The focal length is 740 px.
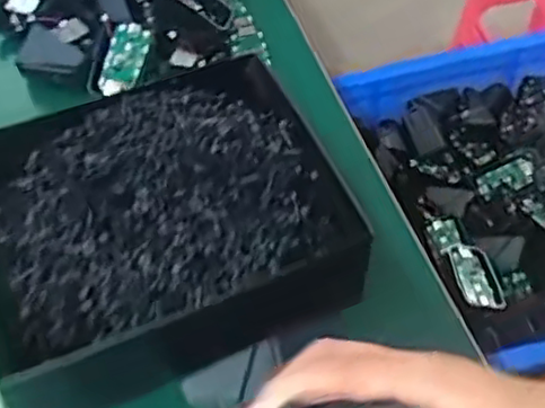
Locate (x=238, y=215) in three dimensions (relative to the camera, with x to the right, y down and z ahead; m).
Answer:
(-0.021, 0.007, 0.455)

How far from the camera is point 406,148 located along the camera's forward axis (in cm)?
88.6

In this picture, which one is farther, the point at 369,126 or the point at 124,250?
the point at 369,126

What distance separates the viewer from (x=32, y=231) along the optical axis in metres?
0.447

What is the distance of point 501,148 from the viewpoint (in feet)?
2.910

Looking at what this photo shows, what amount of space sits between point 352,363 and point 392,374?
0.016 m

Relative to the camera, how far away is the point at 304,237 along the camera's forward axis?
18.29 inches

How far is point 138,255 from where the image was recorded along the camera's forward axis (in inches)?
17.54

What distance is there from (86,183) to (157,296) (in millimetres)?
92

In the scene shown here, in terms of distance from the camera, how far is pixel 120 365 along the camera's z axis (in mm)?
423

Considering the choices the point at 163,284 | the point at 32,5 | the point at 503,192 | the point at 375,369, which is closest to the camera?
the point at 375,369

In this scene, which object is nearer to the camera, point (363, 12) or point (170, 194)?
point (170, 194)

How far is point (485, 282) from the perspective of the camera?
700 mm

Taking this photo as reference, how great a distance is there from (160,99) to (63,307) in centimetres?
15.4

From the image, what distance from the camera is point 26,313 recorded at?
0.447 meters

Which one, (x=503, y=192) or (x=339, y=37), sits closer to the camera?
(x=503, y=192)

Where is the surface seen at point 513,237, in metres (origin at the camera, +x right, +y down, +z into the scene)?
(0.242, 0.033, 0.742)

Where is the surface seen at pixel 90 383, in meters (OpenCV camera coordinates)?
(-0.103, 0.102, 0.427)

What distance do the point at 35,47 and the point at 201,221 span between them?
0.255 m

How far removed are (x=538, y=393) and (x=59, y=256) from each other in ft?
0.887

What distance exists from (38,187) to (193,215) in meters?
0.100

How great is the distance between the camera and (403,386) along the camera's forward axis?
30.3 cm

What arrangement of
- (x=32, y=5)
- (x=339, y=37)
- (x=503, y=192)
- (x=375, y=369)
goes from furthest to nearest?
(x=339, y=37) → (x=503, y=192) → (x=32, y=5) → (x=375, y=369)
